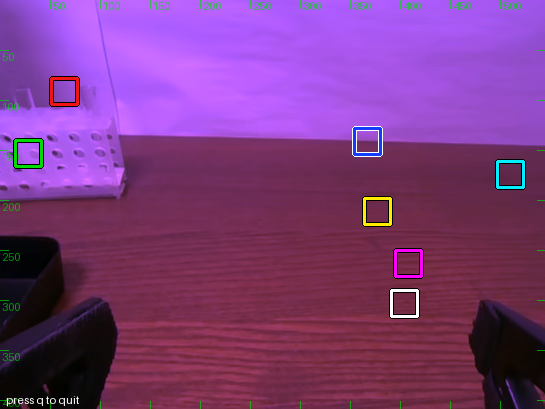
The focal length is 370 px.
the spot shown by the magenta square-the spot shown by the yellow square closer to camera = the spot shown by the magenta square
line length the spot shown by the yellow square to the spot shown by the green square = 15.9 in
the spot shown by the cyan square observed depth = 21.8 in
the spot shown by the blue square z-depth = 25.1 in
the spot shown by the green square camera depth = 16.5 in
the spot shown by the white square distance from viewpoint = 13.0 in
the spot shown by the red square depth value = 22.9 in
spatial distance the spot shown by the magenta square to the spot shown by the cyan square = 12.2 in
